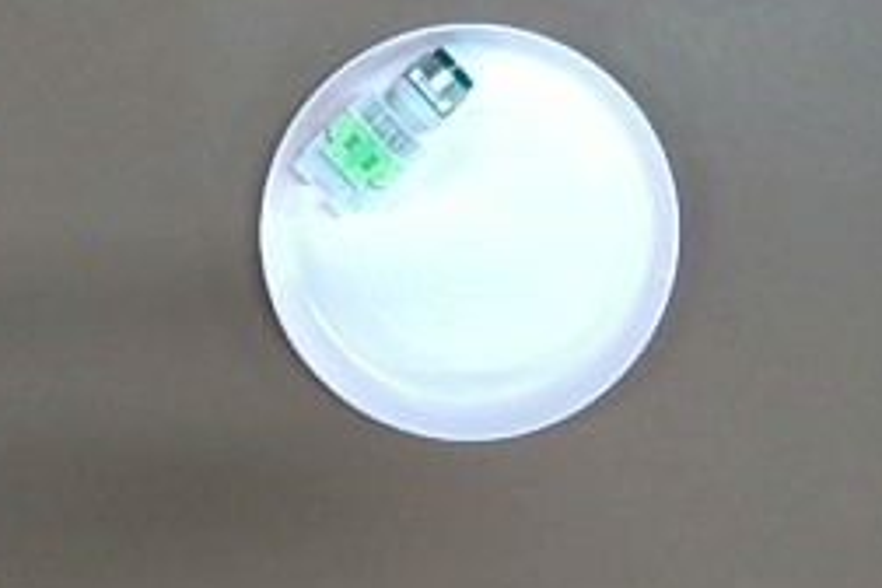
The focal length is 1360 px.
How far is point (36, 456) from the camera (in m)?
0.632
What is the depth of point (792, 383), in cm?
61.9
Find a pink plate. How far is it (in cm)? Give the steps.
Pixel: (505, 288)
Edges: (260, 234), (680, 234)
Span in the image = 680 − 260 = 420 px
Physical span ≈ 18.6 cm
Distance = focal length × physical span ÷ span in the image = 1360 × 18.6 ÷ 420 = 60.2 cm
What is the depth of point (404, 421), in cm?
61.2
